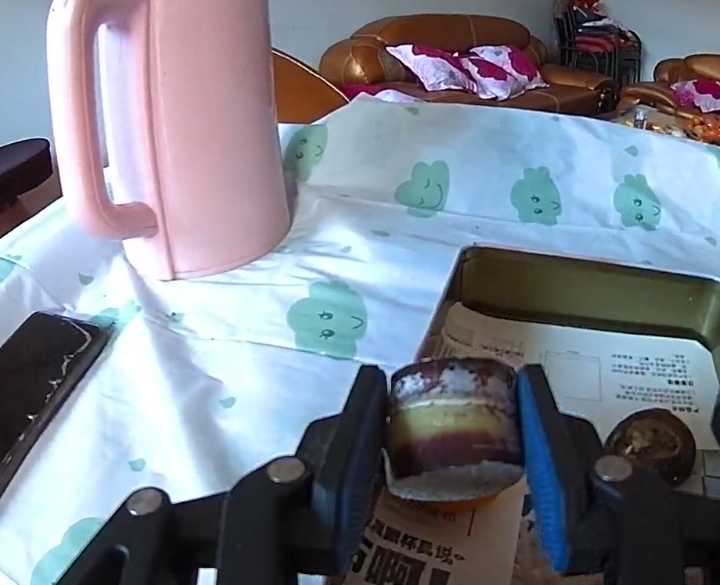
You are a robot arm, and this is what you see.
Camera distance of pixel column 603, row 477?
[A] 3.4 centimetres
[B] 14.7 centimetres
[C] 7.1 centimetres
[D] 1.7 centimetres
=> C
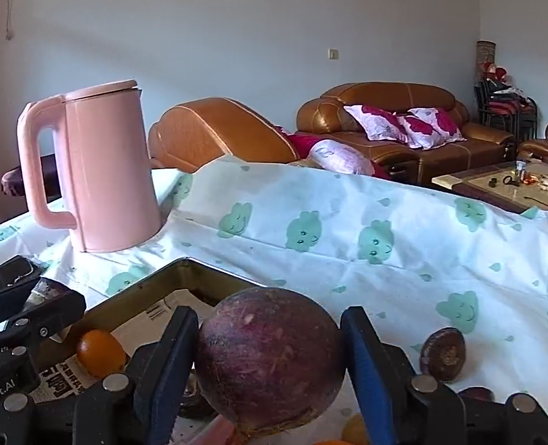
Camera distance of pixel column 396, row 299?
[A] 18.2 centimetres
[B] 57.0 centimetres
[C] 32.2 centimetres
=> C
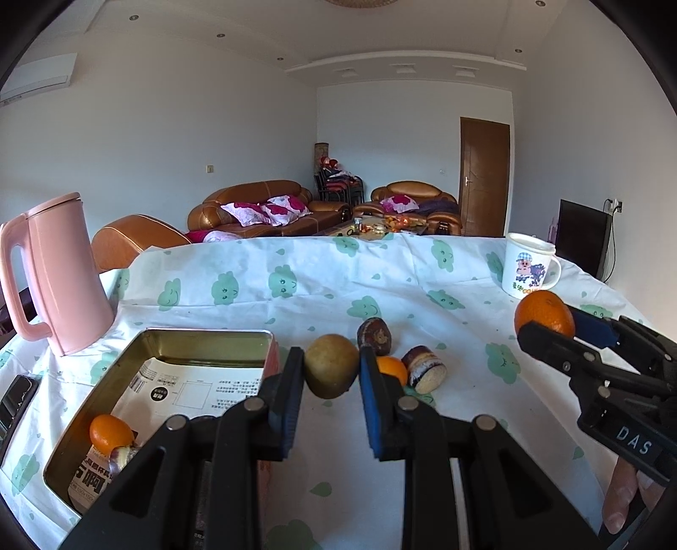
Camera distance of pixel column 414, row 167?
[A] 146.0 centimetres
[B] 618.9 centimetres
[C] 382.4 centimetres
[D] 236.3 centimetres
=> C
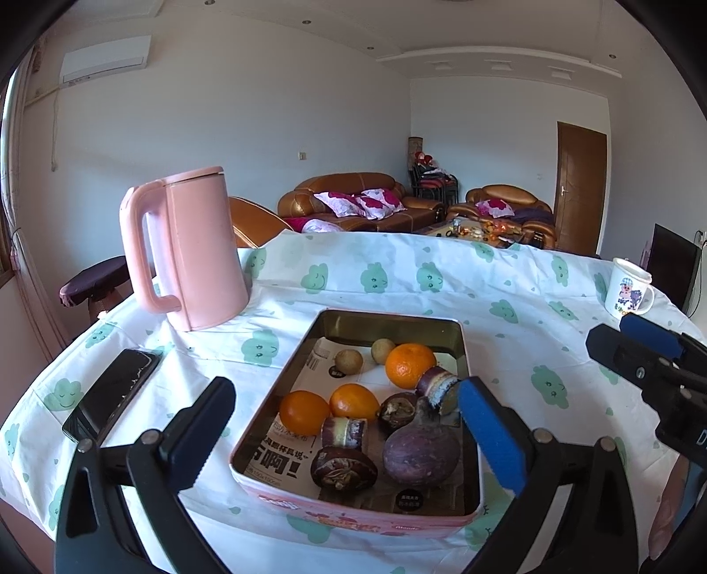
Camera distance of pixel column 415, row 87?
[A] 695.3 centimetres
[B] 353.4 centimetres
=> B
